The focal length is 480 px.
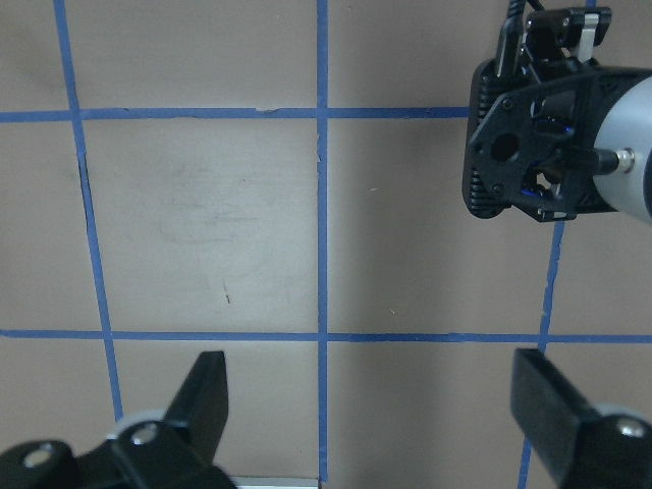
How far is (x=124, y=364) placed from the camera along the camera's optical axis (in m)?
0.545

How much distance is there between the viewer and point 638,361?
528mm

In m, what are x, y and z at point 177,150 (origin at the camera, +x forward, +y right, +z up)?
(0.472, -0.155, 0.092)

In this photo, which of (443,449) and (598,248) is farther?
(443,449)

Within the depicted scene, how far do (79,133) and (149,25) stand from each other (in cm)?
12.6

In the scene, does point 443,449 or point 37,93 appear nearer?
point 37,93

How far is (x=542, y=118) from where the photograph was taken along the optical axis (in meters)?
0.253

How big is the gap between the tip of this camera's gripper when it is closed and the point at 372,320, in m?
0.366

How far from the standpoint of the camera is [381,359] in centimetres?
53.5

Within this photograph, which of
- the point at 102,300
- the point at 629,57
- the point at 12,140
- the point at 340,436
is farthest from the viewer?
the point at 340,436

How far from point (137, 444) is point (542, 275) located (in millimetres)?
482

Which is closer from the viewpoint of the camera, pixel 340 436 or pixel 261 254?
pixel 261 254

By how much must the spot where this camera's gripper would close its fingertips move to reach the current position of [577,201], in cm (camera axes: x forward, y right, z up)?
(9.5, 11.8, 6.1)

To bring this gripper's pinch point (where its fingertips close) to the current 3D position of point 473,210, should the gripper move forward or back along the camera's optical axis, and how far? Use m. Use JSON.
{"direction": "forward", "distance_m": 0.119}

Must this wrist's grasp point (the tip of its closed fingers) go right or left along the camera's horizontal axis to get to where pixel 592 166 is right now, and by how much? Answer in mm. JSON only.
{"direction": "right", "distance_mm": 111}

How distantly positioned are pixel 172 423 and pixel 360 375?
45.2 centimetres

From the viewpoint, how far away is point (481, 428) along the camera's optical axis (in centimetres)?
55.8

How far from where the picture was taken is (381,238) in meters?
0.494

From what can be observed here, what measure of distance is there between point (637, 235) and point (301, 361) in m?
0.379

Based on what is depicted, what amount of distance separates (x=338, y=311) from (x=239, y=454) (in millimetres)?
226

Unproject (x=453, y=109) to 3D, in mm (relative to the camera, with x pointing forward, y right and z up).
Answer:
(455, 114, 128)

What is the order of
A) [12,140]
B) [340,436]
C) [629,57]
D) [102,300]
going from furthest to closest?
[340,436], [102,300], [12,140], [629,57]

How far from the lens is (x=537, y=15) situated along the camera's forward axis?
278 millimetres

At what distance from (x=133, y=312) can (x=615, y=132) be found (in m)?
0.481

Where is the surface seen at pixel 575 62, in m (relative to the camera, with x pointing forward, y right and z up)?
(0.269, 0.136, 0.102)

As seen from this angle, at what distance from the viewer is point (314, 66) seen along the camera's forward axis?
1.466 ft

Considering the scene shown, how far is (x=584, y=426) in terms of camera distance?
0.106 meters
